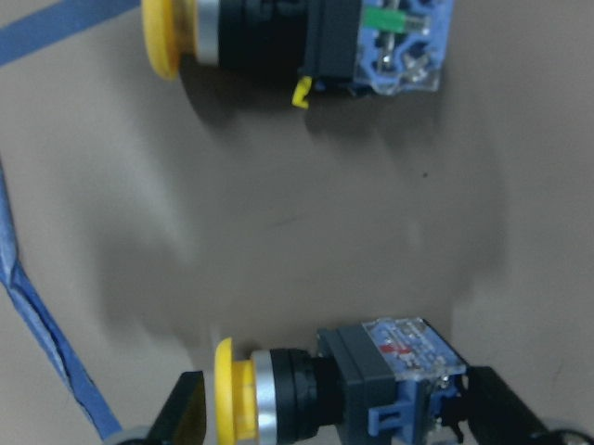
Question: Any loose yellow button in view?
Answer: Yes

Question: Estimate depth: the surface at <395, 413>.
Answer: 12.6 centimeters

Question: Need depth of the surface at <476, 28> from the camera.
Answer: 14.1 centimeters

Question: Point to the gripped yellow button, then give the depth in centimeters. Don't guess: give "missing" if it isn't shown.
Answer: <334, 394>, 13.2 centimeters

